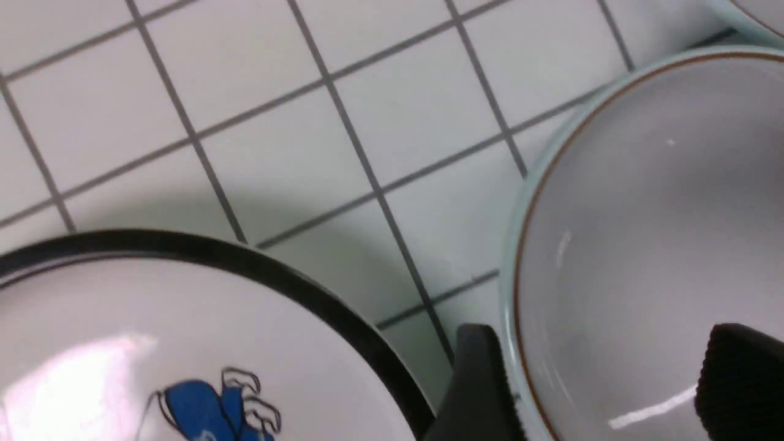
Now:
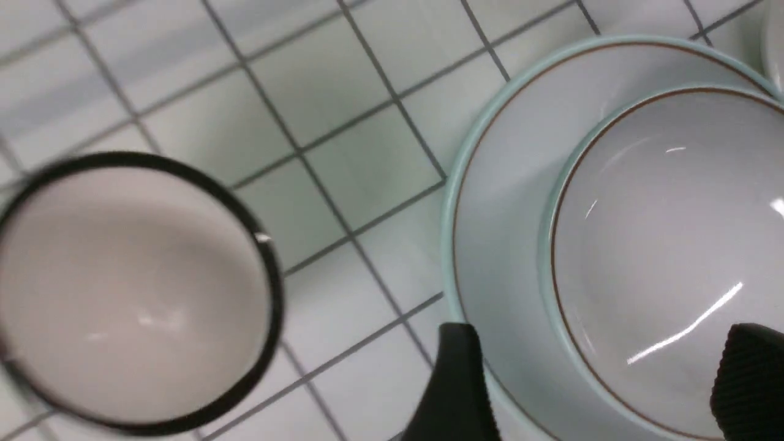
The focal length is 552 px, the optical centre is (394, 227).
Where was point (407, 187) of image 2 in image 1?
out of view
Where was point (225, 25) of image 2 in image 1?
out of view
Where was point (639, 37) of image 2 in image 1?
out of view
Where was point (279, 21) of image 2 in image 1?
out of view
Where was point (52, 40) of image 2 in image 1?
out of view
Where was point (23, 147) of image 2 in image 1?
out of view
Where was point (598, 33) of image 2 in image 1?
out of view
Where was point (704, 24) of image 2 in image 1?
out of view
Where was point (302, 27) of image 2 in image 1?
out of view
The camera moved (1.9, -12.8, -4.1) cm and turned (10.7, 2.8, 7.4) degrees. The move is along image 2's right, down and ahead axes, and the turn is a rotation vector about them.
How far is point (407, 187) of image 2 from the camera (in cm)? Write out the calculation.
Same point in image 1: out of view, so can't triangulate
Depth ≈ 25.2 cm
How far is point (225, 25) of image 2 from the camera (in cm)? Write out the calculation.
Same point in image 1: out of view, so can't triangulate
Depth ≈ 24.5 cm
